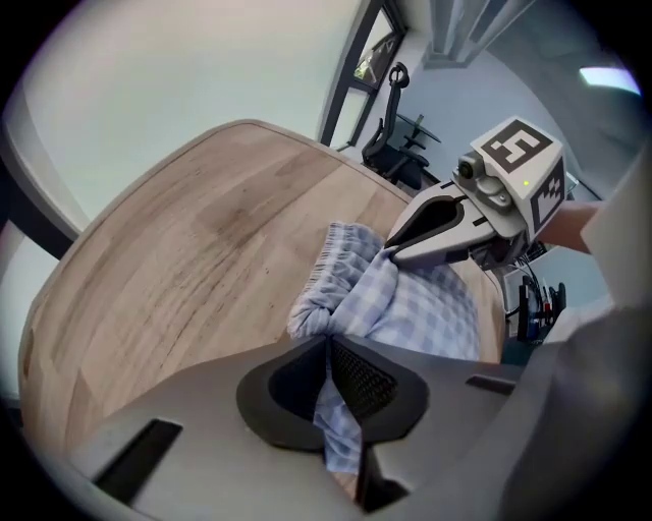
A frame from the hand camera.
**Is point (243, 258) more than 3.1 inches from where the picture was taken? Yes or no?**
Yes

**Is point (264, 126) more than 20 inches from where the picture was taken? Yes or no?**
No

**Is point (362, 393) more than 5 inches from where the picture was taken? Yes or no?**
No

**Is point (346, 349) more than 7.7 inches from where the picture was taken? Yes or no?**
No

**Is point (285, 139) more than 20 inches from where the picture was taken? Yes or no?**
No

